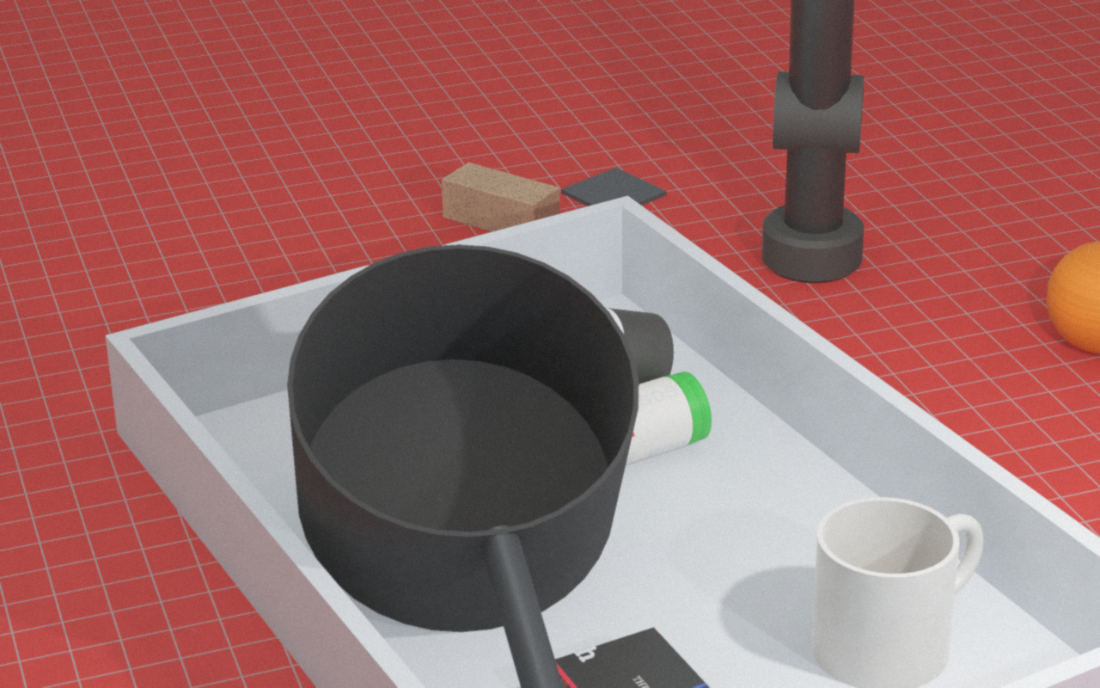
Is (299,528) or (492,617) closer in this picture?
(492,617)

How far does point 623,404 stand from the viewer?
4.521 feet

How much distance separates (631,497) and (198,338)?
0.310 meters

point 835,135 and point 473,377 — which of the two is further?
point 835,135

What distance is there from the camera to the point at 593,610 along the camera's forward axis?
1.390 metres

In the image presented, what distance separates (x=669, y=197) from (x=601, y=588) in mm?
540

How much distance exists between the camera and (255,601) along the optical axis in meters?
1.396

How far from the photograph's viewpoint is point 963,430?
1.564 metres

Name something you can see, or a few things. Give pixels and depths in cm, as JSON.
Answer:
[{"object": "box", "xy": [496, 198], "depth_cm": 180.8}, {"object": "mug", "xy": [889, 609], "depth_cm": 129.1}]

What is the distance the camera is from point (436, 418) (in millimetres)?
1452

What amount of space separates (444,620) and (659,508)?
18.7 cm

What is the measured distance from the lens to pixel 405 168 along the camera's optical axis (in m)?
1.930

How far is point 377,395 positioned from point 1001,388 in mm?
443

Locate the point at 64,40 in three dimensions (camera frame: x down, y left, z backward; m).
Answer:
(-0.281, 0.450, -2.178)

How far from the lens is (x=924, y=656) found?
4.308ft

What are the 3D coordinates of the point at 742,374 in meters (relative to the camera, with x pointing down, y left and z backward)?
(0.021, -0.132, -1.604)

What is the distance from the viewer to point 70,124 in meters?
2.015

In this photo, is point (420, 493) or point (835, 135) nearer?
point (420, 493)
